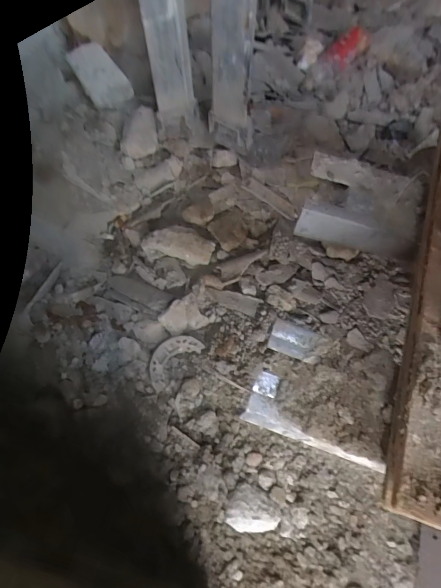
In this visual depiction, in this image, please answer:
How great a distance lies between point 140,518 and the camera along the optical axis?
0.450 meters

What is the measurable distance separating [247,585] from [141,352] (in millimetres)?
332

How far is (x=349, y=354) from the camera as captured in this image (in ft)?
0.894

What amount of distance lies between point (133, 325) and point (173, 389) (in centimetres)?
12.3

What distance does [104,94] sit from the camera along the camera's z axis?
74.3cm

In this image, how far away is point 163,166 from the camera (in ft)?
2.373

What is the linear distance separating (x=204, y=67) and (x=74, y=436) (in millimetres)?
853

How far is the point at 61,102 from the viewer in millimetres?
745

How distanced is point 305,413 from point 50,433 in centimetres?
39.6

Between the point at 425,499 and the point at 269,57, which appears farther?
the point at 269,57

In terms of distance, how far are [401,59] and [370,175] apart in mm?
712

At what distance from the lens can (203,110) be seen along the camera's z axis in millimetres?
811

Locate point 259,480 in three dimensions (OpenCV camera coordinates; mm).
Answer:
(52, 252, 489)

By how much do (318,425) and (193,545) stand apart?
31.7 cm

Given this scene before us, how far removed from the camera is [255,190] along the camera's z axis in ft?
2.315

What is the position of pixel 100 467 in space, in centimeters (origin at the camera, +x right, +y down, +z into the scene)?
(-15.7, 22.6, 47.4)

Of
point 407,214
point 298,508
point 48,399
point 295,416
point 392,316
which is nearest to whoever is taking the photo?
point 295,416

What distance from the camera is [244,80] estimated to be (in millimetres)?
603

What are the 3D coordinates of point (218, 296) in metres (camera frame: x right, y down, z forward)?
(-0.004, 0.004, 0.599)

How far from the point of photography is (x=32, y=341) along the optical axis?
0.549m

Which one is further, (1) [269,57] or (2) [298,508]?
(1) [269,57]

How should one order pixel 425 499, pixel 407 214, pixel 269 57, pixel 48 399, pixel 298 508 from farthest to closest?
pixel 269 57 → pixel 48 399 → pixel 298 508 → pixel 407 214 → pixel 425 499

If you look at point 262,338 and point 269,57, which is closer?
point 262,338
